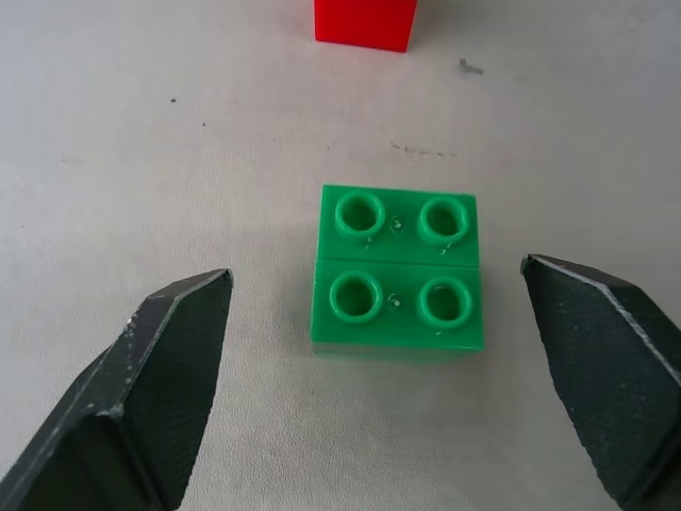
(1) In this picture, how far from the camera is the spot at <442, 147> in millimeters?
Solution: 135 mm
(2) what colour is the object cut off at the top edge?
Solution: Bright red
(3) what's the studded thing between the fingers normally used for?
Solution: It's for clicking together with other bricks to build toy models.
(4) What is the true 3D distance from the spot at <418, 46> to the green cube at pixel <397, 267> in millimeters?
Solution: 96 mm
(5) Farther one, the green cube at pixel <397, 267> or the spot at <418, 46>?
Solution: The spot at <418, 46>
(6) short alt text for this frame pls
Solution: Studded block between two gripper fingers
